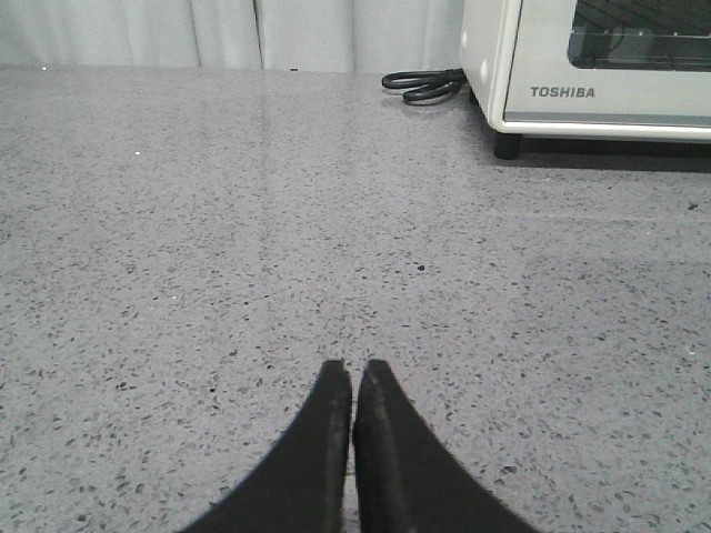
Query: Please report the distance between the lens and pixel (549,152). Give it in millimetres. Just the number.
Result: 406
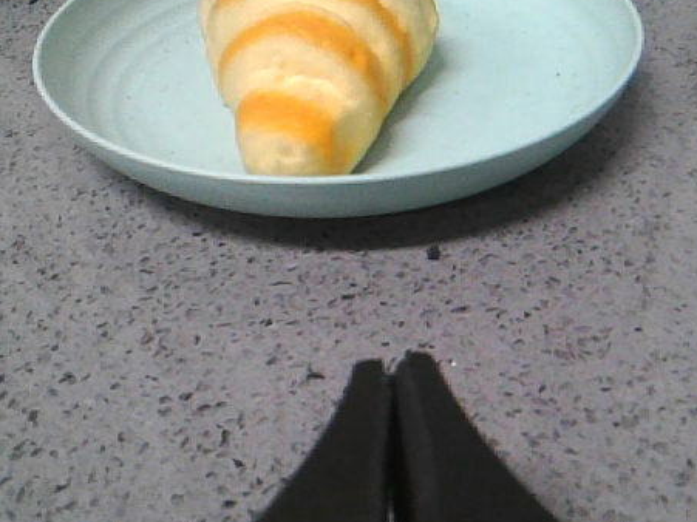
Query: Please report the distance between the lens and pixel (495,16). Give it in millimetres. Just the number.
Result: 300
